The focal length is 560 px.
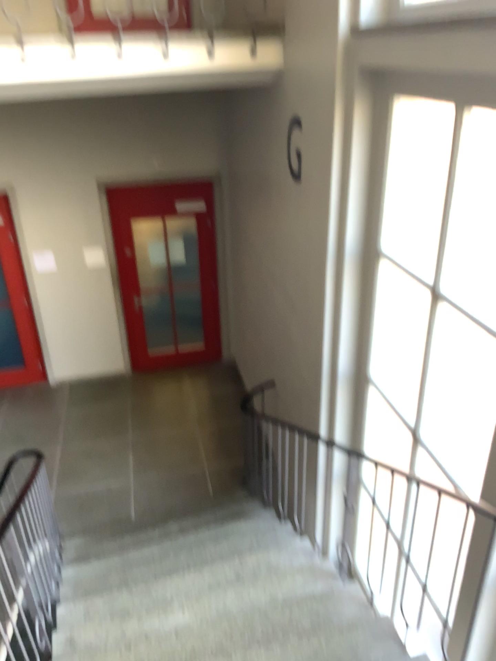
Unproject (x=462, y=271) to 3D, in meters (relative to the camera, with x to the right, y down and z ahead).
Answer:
(0.94, -0.25, 2.45)

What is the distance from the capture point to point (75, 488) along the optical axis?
4859 millimetres

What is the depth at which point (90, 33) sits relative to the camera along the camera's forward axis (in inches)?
129

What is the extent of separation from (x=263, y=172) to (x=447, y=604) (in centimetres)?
344

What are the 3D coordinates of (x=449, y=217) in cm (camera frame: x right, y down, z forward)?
(90, -50, 251)

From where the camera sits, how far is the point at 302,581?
126 inches

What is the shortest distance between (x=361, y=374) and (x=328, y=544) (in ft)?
3.50

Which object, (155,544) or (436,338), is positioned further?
(155,544)

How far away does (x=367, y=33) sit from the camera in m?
2.61

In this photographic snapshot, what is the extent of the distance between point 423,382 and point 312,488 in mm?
1169

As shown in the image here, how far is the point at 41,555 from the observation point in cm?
317

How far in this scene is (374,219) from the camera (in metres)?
3.19

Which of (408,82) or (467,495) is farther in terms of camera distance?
(408,82)

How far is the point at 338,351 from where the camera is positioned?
3.60 metres

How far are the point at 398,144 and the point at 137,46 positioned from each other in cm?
176

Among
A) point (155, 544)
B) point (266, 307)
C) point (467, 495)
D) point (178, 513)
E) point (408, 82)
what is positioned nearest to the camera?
point (467, 495)

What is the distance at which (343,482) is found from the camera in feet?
9.98

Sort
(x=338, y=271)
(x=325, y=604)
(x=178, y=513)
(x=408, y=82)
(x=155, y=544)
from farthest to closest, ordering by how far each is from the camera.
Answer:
1. (x=178, y=513)
2. (x=155, y=544)
3. (x=338, y=271)
4. (x=325, y=604)
5. (x=408, y=82)

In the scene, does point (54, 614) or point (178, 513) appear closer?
point (54, 614)

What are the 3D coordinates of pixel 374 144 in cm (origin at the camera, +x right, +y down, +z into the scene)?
(68, -100, 301)

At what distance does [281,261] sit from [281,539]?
2048 mm

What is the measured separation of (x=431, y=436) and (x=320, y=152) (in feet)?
5.67

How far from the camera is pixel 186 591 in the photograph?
3223 mm
